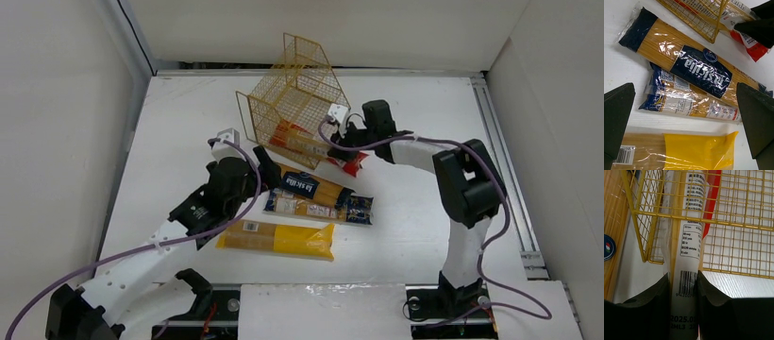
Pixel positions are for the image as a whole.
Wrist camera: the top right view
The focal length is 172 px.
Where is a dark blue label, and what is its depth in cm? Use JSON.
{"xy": [698, 69], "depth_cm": 28.8}
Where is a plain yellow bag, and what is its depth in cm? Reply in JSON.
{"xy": [685, 152], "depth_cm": 27.1}
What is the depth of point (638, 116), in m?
0.28
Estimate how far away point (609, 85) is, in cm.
26.5
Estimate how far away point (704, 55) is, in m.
0.30
